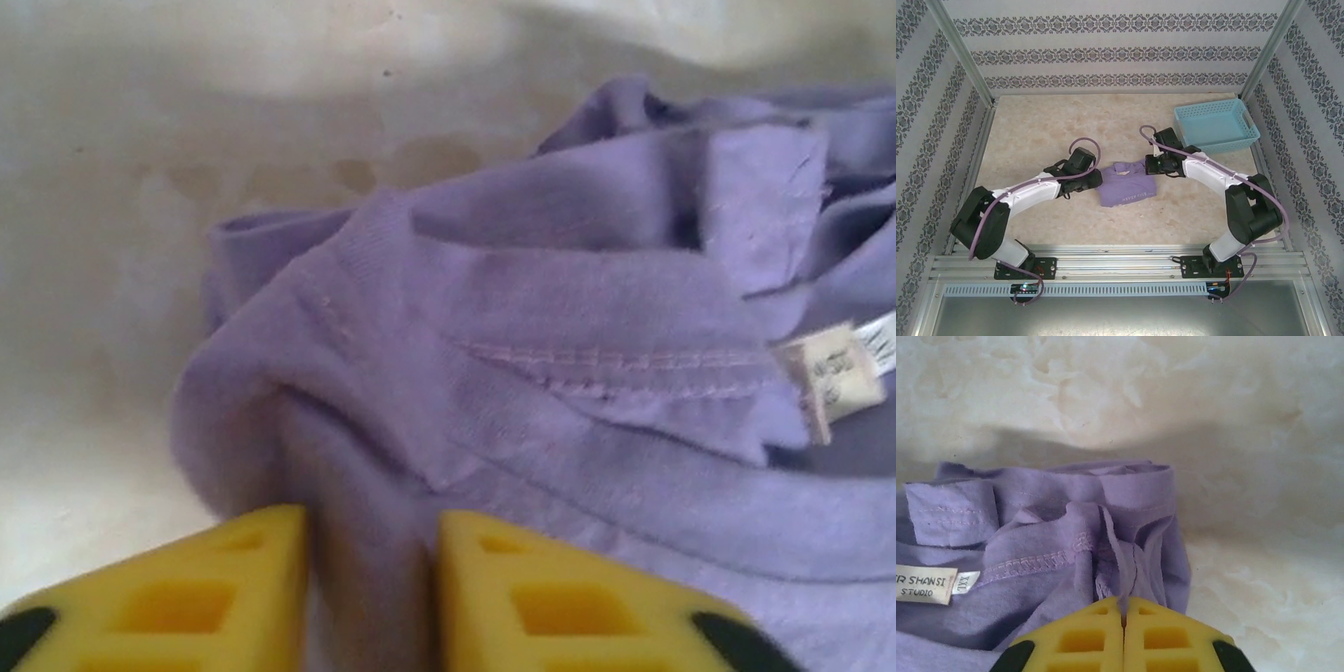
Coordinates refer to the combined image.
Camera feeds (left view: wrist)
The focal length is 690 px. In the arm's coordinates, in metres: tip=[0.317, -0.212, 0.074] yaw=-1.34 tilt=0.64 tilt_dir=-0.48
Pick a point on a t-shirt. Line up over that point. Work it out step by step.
T-shirt: pixel (589, 391)
Where the gripper would land: (373, 542)
Gap right in the image ≈ 0.031 m
Gap up in the image ≈ 0.019 m
Image right, in the arm's axes = (cos(yaw), sin(yaw)) = (cos(-1.34), sin(-1.34)) = (0.229, -0.973)
Image up, in the arm's axes = (-sin(yaw), cos(yaw)) = (0.973, 0.229)
Move = gap right × image right + gap up × image up = 0.031 × (0.229, -0.973) + 0.019 × (0.973, 0.229) = (0.026, -0.026) m
Target = tip + move = (0.317, -0.212) + (0.026, -0.026) = (0.343, -0.238) m
Distance to move = √(0.026² + (-0.026)²) = 0.037 m
Already lined up (within 0.02 m)? 0.037 ≥ 0.02, so no
